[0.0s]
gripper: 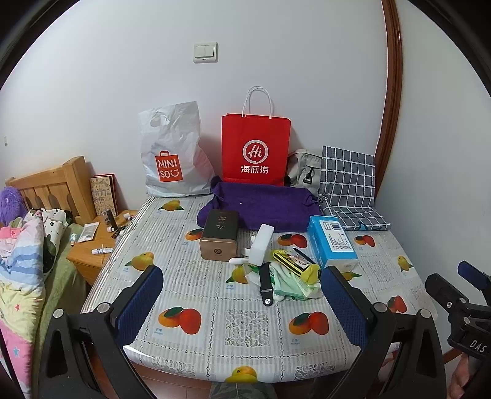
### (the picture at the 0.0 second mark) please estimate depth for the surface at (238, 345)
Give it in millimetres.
267

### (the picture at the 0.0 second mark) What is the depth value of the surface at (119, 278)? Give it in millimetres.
347

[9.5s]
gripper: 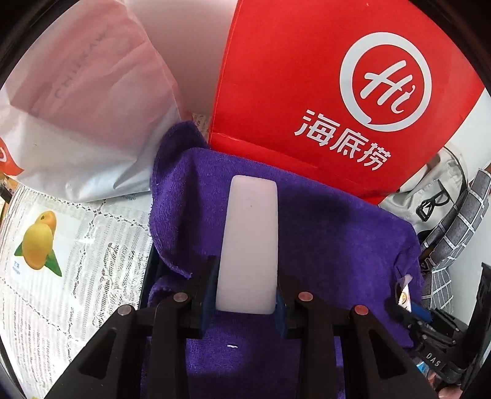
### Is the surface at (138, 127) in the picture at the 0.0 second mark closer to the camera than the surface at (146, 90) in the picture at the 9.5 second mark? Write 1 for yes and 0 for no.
0

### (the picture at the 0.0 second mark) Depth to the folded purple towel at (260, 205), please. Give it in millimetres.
619

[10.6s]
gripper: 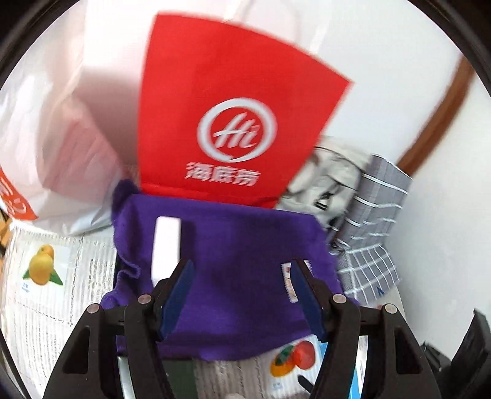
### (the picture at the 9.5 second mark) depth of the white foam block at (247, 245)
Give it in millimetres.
98

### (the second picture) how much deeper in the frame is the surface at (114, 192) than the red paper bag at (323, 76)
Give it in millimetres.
41

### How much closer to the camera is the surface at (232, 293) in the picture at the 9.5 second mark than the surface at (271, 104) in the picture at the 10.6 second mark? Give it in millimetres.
89

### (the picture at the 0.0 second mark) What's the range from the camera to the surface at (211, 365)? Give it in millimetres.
232

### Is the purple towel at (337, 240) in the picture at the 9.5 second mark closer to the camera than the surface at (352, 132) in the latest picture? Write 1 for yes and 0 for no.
1

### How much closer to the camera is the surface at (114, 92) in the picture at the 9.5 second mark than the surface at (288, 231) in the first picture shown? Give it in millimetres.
448

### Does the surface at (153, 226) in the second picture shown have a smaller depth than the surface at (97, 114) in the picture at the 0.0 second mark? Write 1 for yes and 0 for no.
1

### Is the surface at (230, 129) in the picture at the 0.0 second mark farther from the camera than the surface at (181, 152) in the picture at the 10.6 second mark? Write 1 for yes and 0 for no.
1

